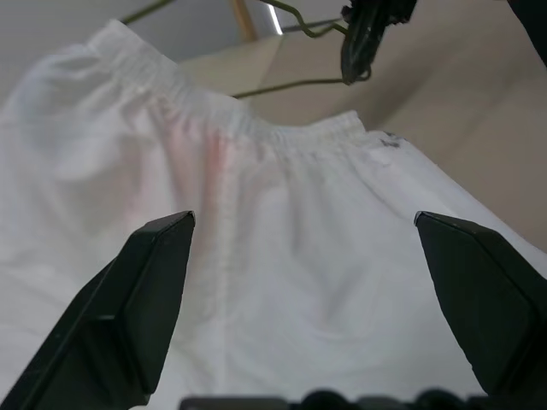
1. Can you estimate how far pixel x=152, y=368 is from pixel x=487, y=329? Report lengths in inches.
2.9 inches.
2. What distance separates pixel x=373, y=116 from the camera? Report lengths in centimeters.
40.4 centimeters.
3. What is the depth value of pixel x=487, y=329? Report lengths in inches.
2.9 inches.
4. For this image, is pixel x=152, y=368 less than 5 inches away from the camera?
Yes.
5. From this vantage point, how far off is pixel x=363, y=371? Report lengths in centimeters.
20.4 centimeters.
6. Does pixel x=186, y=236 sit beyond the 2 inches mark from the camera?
Yes.
